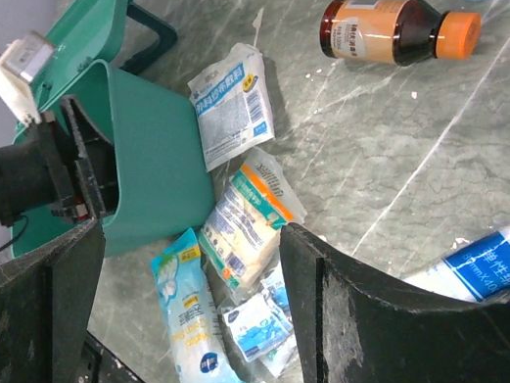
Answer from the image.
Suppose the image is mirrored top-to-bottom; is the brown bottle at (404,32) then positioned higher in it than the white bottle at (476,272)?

no

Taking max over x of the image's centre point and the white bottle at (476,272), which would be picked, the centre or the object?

the object

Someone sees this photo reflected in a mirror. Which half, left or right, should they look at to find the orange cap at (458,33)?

left

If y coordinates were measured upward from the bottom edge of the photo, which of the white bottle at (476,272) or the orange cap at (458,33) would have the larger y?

the orange cap

